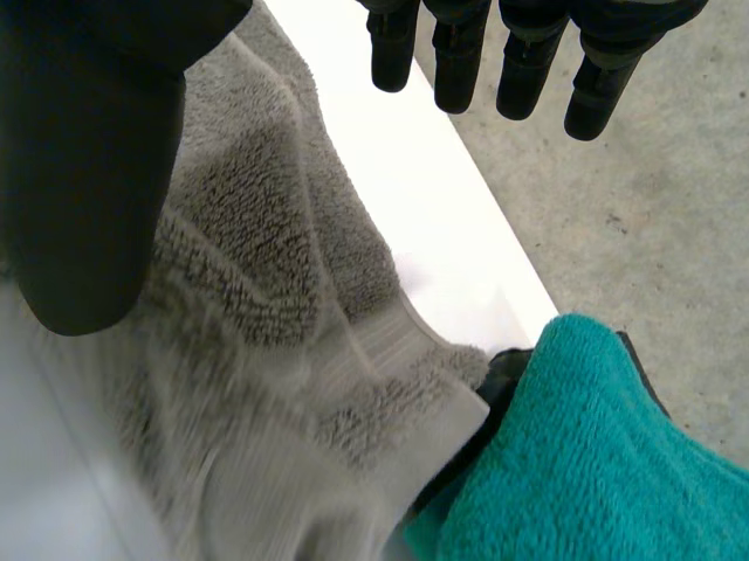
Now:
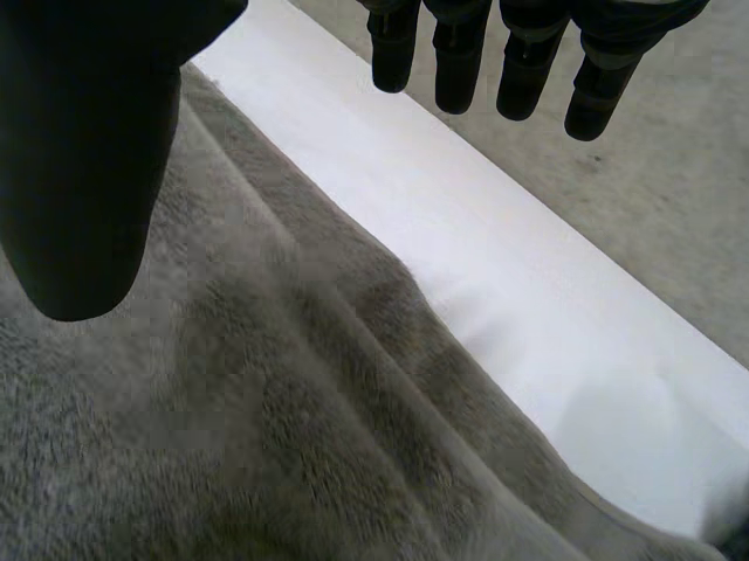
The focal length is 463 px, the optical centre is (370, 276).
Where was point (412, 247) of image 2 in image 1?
[321, 72]
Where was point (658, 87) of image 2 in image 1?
[576, 40]
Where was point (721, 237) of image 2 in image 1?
[574, 190]
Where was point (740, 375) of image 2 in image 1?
[546, 303]
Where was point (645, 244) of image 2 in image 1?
[517, 179]
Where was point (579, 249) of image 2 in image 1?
[464, 163]
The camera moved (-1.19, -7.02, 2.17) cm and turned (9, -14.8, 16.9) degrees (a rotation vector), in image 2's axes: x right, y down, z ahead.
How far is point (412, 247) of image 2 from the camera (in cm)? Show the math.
Same point in image 1: (321, 72)
Lens distortion: small
Corrected for the turn = (321, 72) rotated by (-9, 14.8, -16.9) degrees = (395, 159)
Shift in y = 159 − 247 = -88 px
Pixels from centre = 159 − 276 = -117 px
Depth = (focal length × move down − pixels from centre × move ahead) / shift = (463 × (-7.02) − (-117) × 2.17) / (-88) = (-3250.26 − (-253.89)) / (-88) = -2996.37 / (-88) = 34.0 cm
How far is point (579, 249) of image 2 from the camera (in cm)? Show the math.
Same point in image 1: (464, 163)
Lens distortion: small
Corrected for the turn = (464, 163) rotated by (-9, 14.8, -16.9) degrees = (562, 190)
Shift in y = 190 − 249 = -59 px
Pixels from centre = 190 − 276 = -86 px
Depth = (focal length × move down − pixels from centre × move ahead) / shift = (463 × (-7.02) − (-86) × 2.17) / (-59) = (-3250.26 − (-186.62)) / (-59) = -3063.64 / (-59) = 51.9 cm
